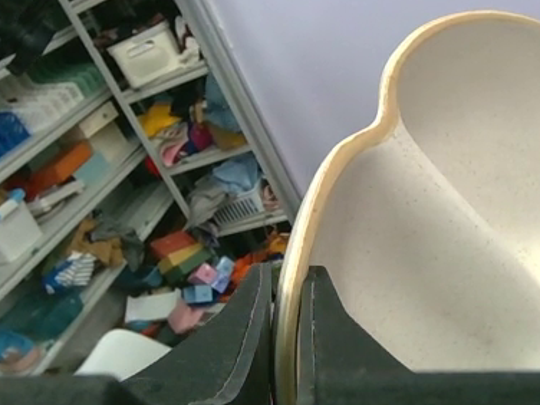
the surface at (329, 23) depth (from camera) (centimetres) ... 77.5
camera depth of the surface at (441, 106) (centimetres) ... 19.3
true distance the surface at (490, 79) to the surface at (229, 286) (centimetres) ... 251.0
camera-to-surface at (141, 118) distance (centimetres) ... 261.1
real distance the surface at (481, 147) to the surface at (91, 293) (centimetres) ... 227.7
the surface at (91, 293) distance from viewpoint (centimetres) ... 230.6
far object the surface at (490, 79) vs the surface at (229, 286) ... surface at (229, 286)
